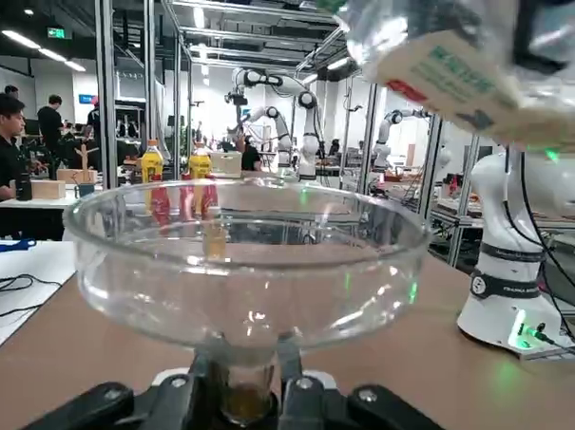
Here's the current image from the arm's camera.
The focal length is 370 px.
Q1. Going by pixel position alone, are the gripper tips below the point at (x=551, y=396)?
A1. No.

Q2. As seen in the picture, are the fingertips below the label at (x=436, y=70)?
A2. Yes.

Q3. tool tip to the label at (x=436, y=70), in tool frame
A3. 8.9 centimeters to the right, 12.7 centimeters up and 4.3 centimeters forward, gripper frame.

